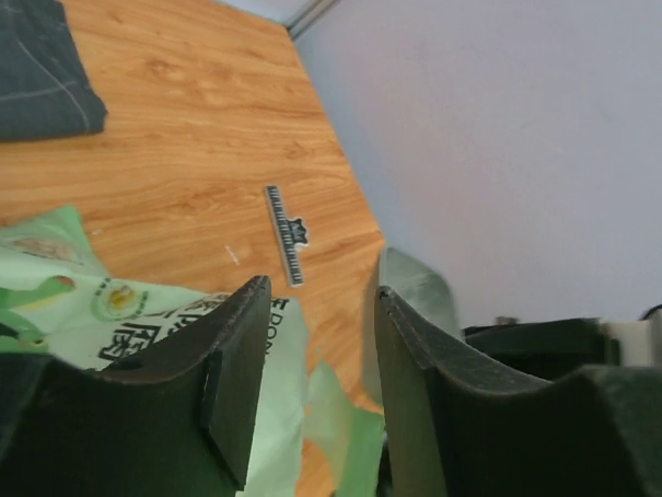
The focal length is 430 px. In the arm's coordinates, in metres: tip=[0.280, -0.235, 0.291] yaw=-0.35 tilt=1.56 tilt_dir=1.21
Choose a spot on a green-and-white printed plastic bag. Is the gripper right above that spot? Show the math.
Green-and-white printed plastic bag: pixel (43, 293)
Where the gripper would land: (47, 431)
Offset right in the picture ≈ -0.055 m
Offset up in the picture ≈ 0.047 m
Picture right, in the arm's axes = (cos(yaw), sin(yaw)) = (cos(-0.35), sin(-0.35)) = (0.939, -0.343)
Picture up, in the arm's axes = (-sin(yaw), cos(yaw)) = (0.343, 0.939)
Move = offset right × picture right + offset up × picture up = -0.055 × (0.939, -0.343) + 0.047 × (0.343, 0.939) = (-0.036, 0.063) m
New position = tip + move = (0.280, -0.235) + (-0.036, 0.063) = (0.244, -0.172) m
Distance to move = √((-0.036)² + 0.063²) = 0.073 m
Lined up (within 0.02 m)? 0.073 ≥ 0.02, so no
